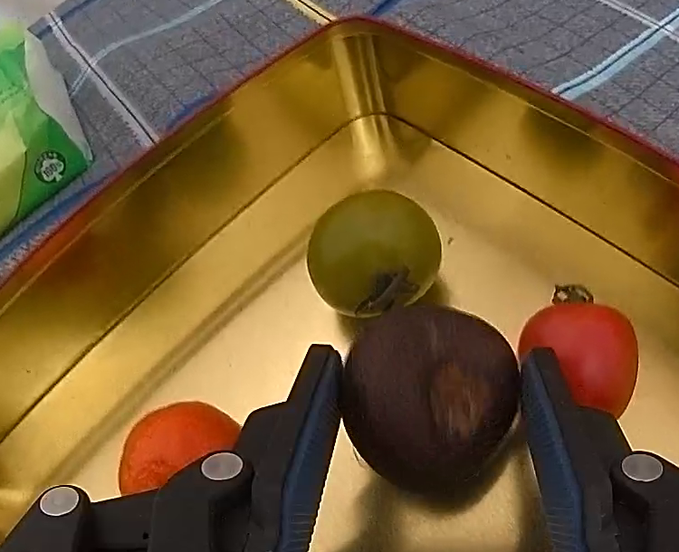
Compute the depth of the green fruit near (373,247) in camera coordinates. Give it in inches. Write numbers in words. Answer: Six inches.
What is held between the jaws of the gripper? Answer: A dark brown round fruit
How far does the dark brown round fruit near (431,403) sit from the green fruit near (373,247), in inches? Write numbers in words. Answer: Two inches.
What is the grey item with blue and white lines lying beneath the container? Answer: A checked cloth
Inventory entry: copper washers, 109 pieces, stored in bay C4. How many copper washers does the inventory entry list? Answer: 109 pieces
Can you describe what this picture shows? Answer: A gripper holds a dark, round fruit inside a shiny gold-coloured tin with other red, orange and green fruits, set on a grey checked cloth.
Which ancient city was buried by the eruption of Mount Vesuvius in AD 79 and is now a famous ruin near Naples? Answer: Pompeii
